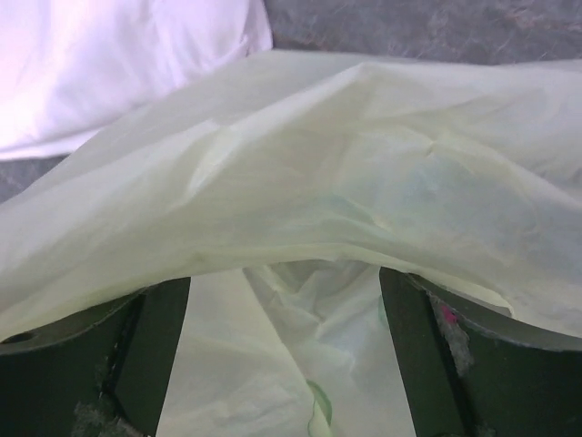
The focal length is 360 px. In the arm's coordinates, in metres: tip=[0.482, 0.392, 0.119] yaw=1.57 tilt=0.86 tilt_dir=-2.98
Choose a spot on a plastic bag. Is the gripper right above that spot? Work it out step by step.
Plastic bag: at (437, 172)
Going straight down, the gripper lands at: (308, 250)
Offset right in the image ~ 0.074 m
Offset up in the image ~ 0.045 m
Image right, in the arm's axes = (cos(yaw), sin(yaw)) = (cos(1.57), sin(1.57)) = (0.001, 1.000)
Image up, in the arm's axes = (-sin(yaw), cos(yaw)) = (-1.000, 0.001)
Move = offset right * image right + offset up * image up = 0.074 * (0.001, 1.000) + 0.045 * (-1.000, 0.001) = (-0.045, 0.074) m
Target = tip + move = (0.482, 0.392) + (-0.045, 0.074) = (0.437, 0.466) m
Length of the move = sqrt((-0.045)**2 + 0.074**2) = 0.087 m
Lined up (within 0.02 m)? 0.087 >= 0.02, so no
